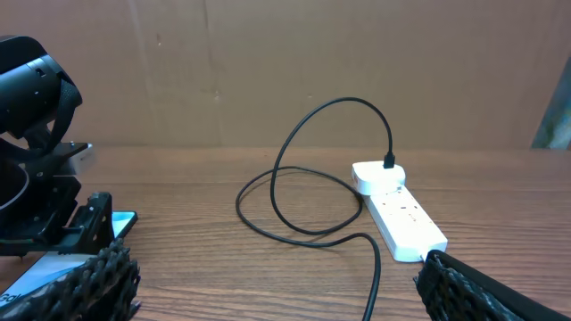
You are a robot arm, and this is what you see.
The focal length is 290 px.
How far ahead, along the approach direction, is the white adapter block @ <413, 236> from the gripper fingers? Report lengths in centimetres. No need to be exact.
Looks like 19cm.

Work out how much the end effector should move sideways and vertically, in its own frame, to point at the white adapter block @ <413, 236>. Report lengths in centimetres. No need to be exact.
Shift 15cm to the right and 15cm down.

